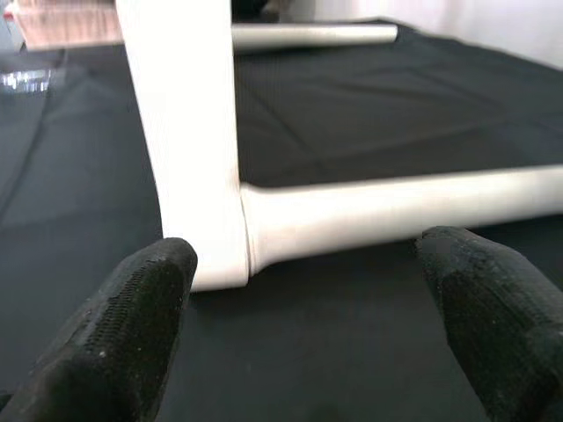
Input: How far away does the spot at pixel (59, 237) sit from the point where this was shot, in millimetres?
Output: approximately 232 millimetres
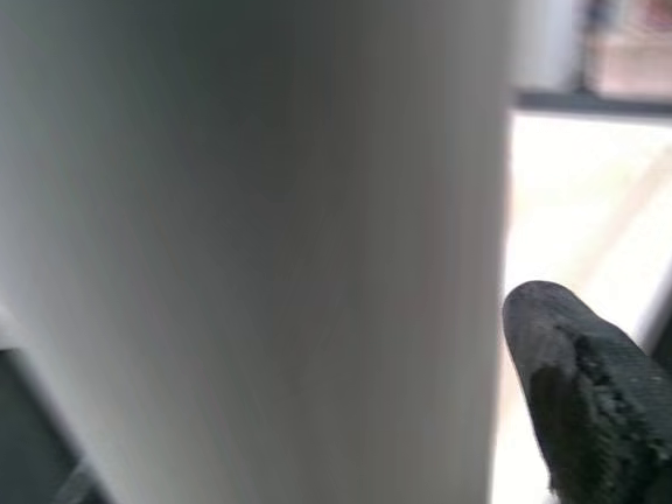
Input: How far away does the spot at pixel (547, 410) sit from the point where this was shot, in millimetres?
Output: approximately 68 millimetres
